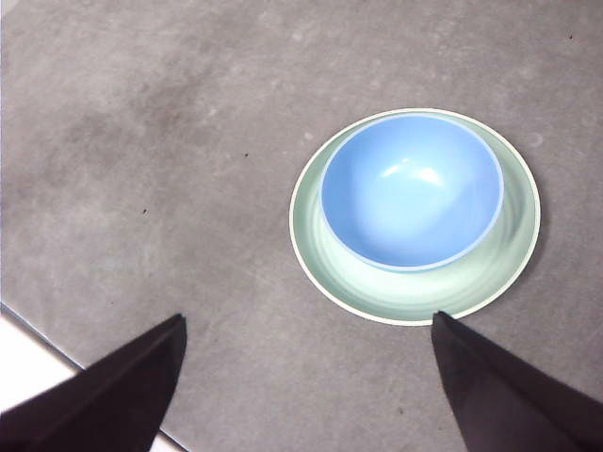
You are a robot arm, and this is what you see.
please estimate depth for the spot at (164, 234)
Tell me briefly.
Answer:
The distance from the camera to the spot at (164, 234) is 43.0cm.
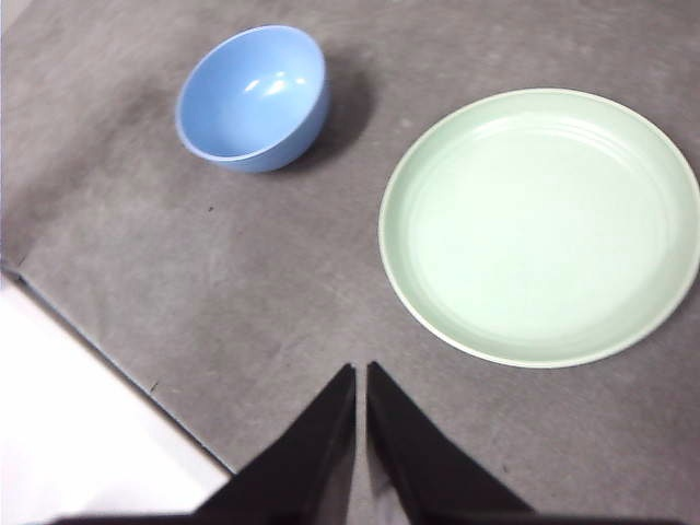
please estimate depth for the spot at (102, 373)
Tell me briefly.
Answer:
The distance from the camera to the spot at (102, 373) is 41.2cm.
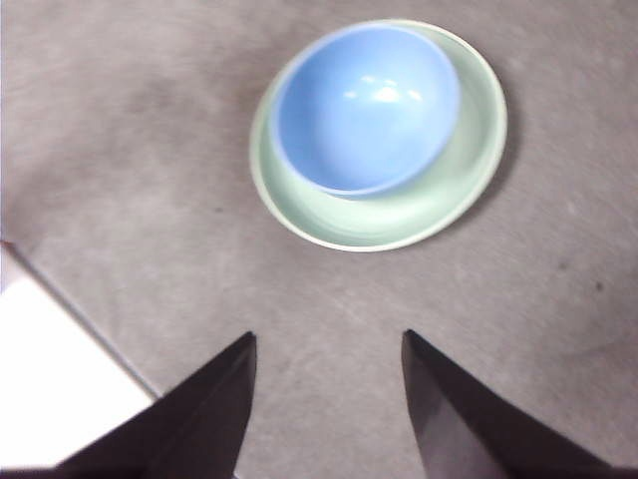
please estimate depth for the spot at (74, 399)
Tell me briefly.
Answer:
The distance from the camera to the spot at (74, 399) is 38.9cm.
